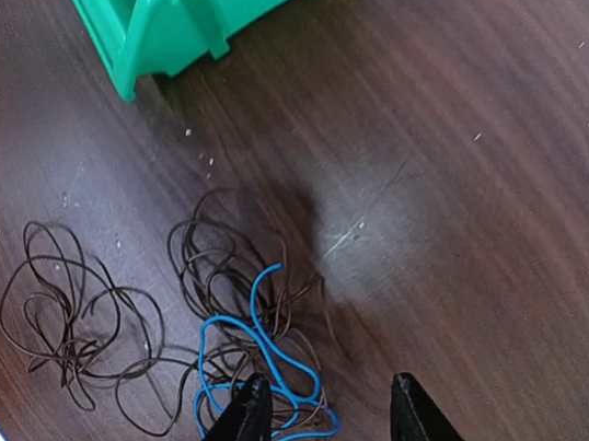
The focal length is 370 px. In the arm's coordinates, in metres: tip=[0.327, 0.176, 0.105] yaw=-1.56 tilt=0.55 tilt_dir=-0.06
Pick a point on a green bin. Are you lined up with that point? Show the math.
Green bin: pixel (162, 0)
Spot straight below the gripper: (323, 323)
Offset right in the picture ≈ -0.063 m
Offset up in the picture ≈ 0.136 m
Picture right, in the arm's axes = (cos(yaw), sin(yaw)) = (cos(-1.56), sin(-1.56)) = (0.011, -1.000)
Picture up, in the arm's axes = (-sin(yaw), cos(yaw)) = (1.000, 0.011)
Move = offset right * picture right + offset up * picture up = -0.063 * (0.011, -1.000) + 0.136 * (1.000, 0.011) = (0.135, 0.064) m
New position = tip + move = (0.327, 0.176) + (0.135, 0.064) = (0.462, 0.240) m
Length of the move = sqrt(0.135^2 + 0.064^2) = 0.149 m
Lined up (within 0.02 m)? 0.149 >= 0.02, so no
